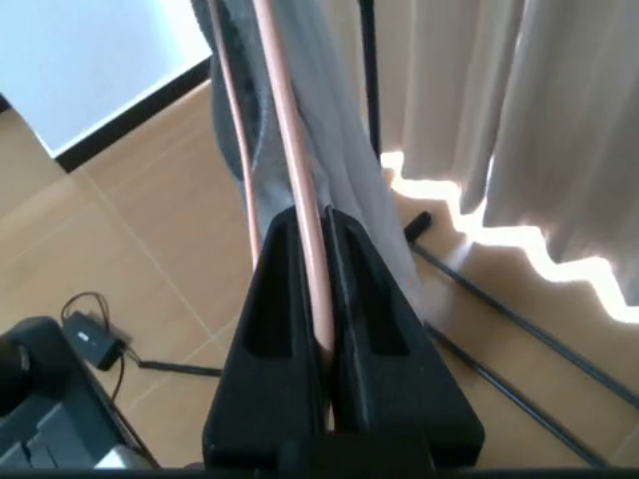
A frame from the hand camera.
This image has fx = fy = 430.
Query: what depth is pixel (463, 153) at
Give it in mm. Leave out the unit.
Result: 1098
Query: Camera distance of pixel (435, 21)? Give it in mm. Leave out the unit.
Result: 898
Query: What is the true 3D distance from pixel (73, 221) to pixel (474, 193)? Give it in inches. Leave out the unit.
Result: 55.1
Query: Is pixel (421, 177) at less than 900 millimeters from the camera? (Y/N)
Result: N
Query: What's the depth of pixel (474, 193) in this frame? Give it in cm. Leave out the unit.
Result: 116.3
